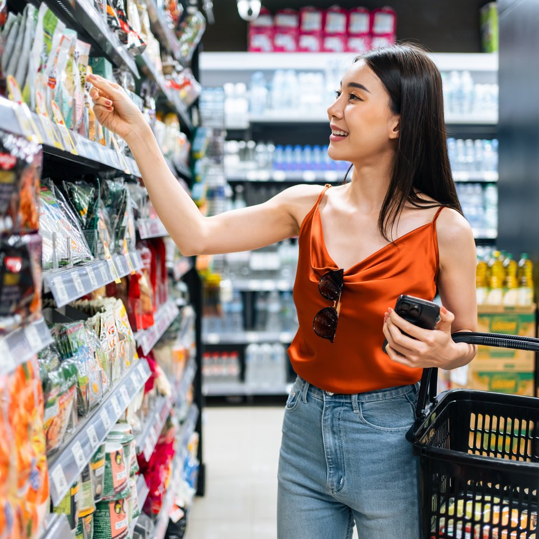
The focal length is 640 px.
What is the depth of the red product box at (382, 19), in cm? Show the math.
Opposite edges: (383, 7), (383, 35)
True size: about 24.3 cm
Size in the image = 35 - 7 = 28 px
Distance from the camera = focal length * true size / size in the image = 640 * 24.3 / 28 = 555.4 cm
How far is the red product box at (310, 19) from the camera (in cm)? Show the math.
Opposite edges: (310, 6), (310, 33)
True size: about 22.7 cm
Size in the image = 33 - 6 = 27 px
Distance from the camera = focal length * true size / size in the image = 640 * 22.7 / 27 = 538.1 cm
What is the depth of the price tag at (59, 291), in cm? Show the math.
Opposite edges: (54, 277), (64, 305)
True size: about 5.3 cm
Size in the image = sqrt((64 - 54)^2 + (305 - 277)^2) = 30 px
Distance from the camera = focal length * true size / size in the image = 640 * 5.3 / 30 = 113.1 cm
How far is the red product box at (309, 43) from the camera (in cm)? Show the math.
Opposite edges: (298, 42), (321, 42)
True size: about 20.4 cm
Size in the image = 321 - 298 = 23 px
Distance from the camera = focal length * true size / size in the image = 640 * 20.4 / 23 = 567.7 cm
